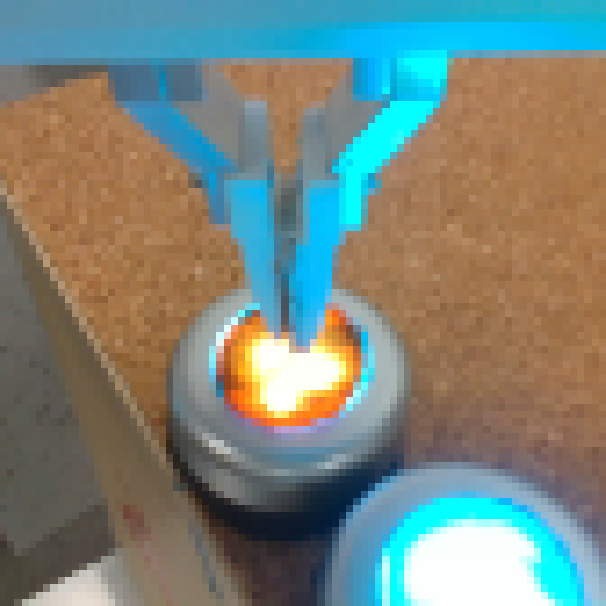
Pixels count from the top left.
distance from camera to the point at 198,371? [mm] Roughly is fine. Reply in plain English.

Looks like 211mm.

Tell me if the point at 501,400 is beyond 500mm from the camera. Reply YES or NO.

NO

What's the distance to the point at 169,183 from the camera position? [mm] Roughly is fine. Reply in plain English.

It's 312mm away.

Camera distance of the point at 364,364? [mm] Roughly is fine. Reply in plain English.

Estimated at 206mm.

How do the point at 183,256 and the point at 378,458 compare, which is closer to the camera? Reply in plain English.

That would be the point at 378,458.

If I drew a straight line from the point at 198,371 to the point at 378,458, how long would it be? [mm] Roughly is fine. Reply in plain English.

It's about 55mm.

